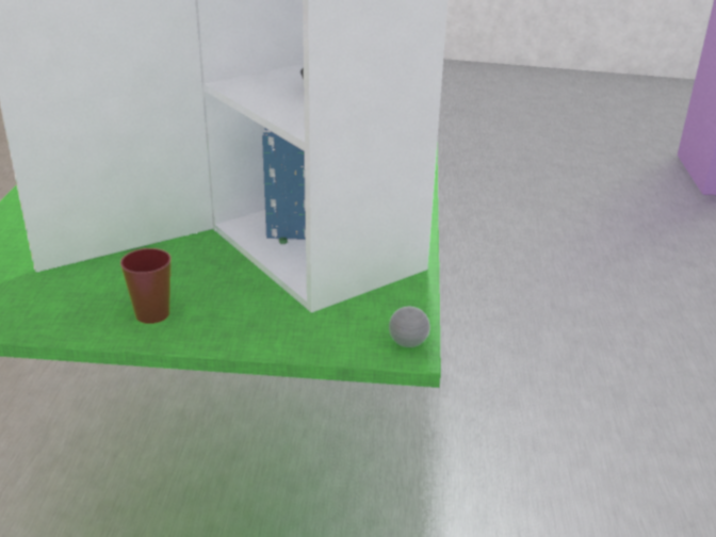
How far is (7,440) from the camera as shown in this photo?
2.050 meters

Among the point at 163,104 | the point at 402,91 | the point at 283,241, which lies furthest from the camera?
the point at 283,241

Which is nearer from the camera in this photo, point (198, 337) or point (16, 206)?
point (198, 337)

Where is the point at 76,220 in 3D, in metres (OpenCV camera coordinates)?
(-0.530, -0.091, 1.528)

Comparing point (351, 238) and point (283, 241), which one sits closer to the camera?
point (351, 238)

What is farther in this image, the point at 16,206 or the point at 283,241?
the point at 16,206

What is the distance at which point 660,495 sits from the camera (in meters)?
1.960

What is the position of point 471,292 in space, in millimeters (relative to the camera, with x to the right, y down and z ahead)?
(368, 78, 2702)

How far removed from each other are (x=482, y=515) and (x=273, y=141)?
3.213 ft

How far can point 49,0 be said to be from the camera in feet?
4.364

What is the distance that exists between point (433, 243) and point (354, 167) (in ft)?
1.195

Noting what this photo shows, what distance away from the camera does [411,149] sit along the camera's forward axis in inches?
55.77

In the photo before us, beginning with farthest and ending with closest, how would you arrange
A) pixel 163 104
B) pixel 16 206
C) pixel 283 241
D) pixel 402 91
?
pixel 16 206
pixel 283 241
pixel 163 104
pixel 402 91

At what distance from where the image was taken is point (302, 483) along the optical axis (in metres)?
1.958

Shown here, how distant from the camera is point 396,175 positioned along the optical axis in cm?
142.2

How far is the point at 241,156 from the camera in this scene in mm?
1651

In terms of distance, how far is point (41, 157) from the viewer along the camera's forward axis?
143.9 cm

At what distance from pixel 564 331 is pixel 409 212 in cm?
120.4

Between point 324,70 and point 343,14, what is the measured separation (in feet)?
0.281

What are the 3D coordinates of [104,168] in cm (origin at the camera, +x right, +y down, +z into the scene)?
(-47.0, -18.5, 151.2)

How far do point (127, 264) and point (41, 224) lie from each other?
0.234 metres

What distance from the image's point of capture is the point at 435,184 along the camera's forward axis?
190.2 cm

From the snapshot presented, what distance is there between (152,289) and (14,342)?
24.7 cm
